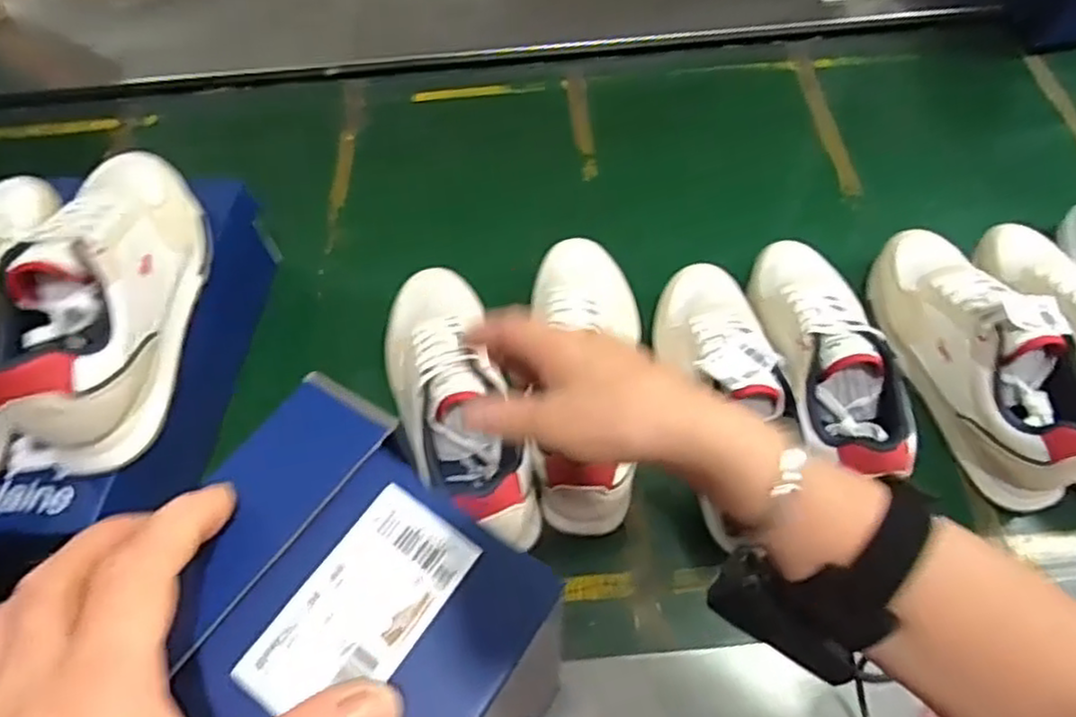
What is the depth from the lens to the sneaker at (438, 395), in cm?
61.4
